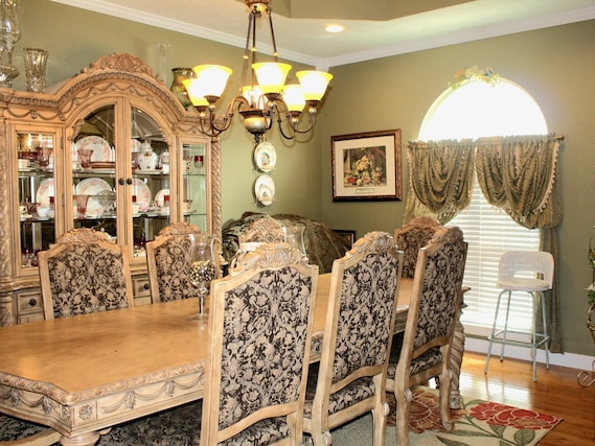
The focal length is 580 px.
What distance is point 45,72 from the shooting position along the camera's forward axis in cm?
380

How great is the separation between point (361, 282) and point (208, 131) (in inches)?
98.6

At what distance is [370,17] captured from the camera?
452 cm

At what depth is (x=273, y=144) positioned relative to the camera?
559 cm

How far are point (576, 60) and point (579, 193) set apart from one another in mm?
1022

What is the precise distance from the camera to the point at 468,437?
3229 millimetres

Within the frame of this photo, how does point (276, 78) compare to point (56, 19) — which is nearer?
point (276, 78)

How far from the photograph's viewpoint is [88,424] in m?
1.69

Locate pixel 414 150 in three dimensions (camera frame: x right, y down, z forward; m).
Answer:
(1.07, -0.66, 5.26)

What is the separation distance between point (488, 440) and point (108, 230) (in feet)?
8.72

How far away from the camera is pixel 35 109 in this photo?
3.42 m

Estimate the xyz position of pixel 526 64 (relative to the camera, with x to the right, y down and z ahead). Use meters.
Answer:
(1.85, -1.28, 4.64)

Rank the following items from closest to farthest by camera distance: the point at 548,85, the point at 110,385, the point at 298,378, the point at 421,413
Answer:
the point at 110,385, the point at 298,378, the point at 421,413, the point at 548,85

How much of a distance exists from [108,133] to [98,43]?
78 centimetres

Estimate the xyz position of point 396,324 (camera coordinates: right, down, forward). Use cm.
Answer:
(51, 52, 294)

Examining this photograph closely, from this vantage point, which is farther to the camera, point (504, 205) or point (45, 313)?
point (504, 205)

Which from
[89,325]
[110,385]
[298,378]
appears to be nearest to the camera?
[110,385]

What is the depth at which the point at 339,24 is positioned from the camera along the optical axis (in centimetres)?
463

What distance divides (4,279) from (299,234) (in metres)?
1.72

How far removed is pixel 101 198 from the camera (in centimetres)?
381

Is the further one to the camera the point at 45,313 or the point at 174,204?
the point at 174,204

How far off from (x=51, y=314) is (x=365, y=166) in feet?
11.9

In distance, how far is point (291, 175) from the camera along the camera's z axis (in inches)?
227
